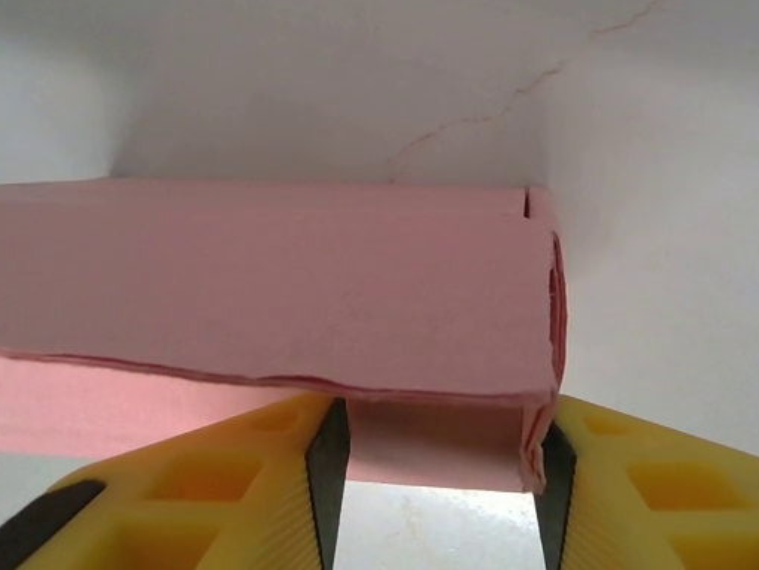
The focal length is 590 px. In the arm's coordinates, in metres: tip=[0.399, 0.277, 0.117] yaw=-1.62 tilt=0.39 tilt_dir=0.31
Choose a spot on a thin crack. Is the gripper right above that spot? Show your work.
Thin crack: at (397, 163)
Spot straight below the gripper: (441, 421)
Offset right in the picture ≈ -0.029 m
Offset up in the picture ≈ 0.040 m
Picture right, in the arm's axes = (cos(yaw), sin(yaw)) = (cos(-1.62), sin(-1.62)) = (-0.049, -0.999)
Picture up, in the arm's axes = (-sin(yaw), cos(yaw)) = (0.999, -0.049)
Move = offset right * picture right + offset up * picture up = -0.029 * (-0.049, -0.999) + 0.040 * (0.999, -0.049) = (0.041, 0.027) m
Goal = tip + move = (0.399, 0.277) + (0.041, 0.027) = (0.440, 0.304) m
Distance to move = sqrt(0.041^2 + 0.027^2) = 0.049 m
Lined up (within 0.02 m)? 0.049 >= 0.02, so no
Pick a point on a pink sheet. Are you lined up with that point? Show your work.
Pink sheet: at (383, 297)
Spot straight below the gripper: (441, 421)
Offset right in the picture ≈ -0.011 m
Offset up in the picture ≈ 0.018 m
Picture right, in the arm's axes = (cos(yaw), sin(yaw)) = (cos(-1.62), sin(-1.62)) = (-0.049, -0.999)
Picture up, in the arm's axes = (-sin(yaw), cos(yaw)) = (0.999, -0.049)
Move = offset right * picture right + offset up * picture up = -0.011 * (-0.049, -0.999) + 0.018 * (0.999, -0.049) = (0.019, 0.010) m
Goal = tip + move = (0.399, 0.277) + (0.019, 0.010) = (0.418, 0.287) m
Distance to move = sqrt(0.019^2 + 0.010^2) = 0.021 m
Lined up (within 0.02 m)? 0.021 >= 0.02, so no
